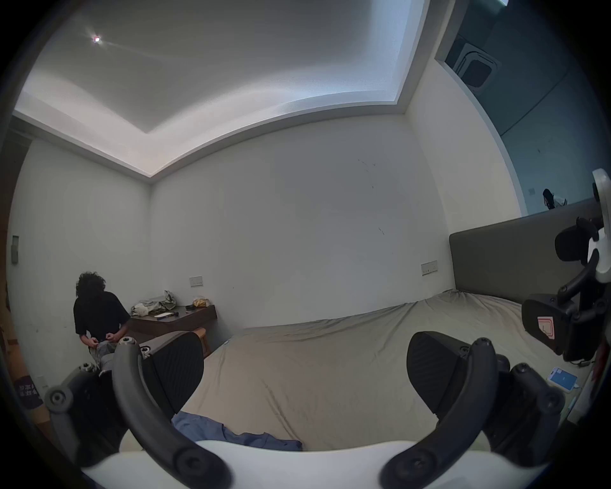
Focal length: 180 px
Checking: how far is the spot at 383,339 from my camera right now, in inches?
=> Roughly 34.8 in.
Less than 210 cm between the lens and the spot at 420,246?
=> Yep.
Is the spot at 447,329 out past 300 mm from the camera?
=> Yep.
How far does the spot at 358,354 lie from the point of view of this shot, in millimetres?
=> Roughly 795 mm.
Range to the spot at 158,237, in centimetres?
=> Roughly 171.3 cm.
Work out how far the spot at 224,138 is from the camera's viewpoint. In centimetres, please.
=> Roughly 152.1 cm.
